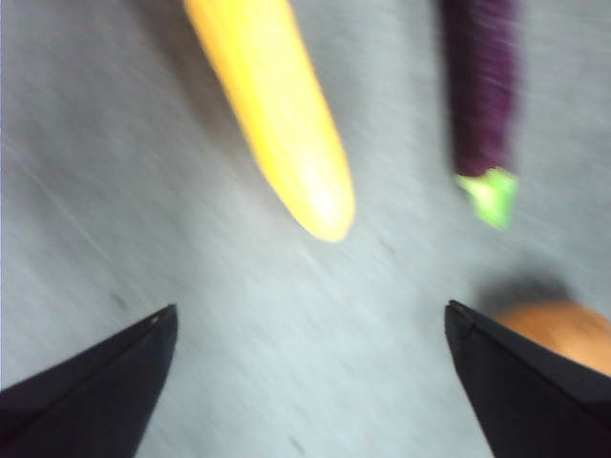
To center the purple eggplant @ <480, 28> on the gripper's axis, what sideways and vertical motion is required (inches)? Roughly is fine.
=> 4 in right, then 4 in up
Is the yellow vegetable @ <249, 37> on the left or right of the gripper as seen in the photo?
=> Left
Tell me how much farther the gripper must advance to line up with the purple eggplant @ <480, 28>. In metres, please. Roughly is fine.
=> 0.14 m
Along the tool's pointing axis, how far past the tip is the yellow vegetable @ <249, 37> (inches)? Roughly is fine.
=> 4 in
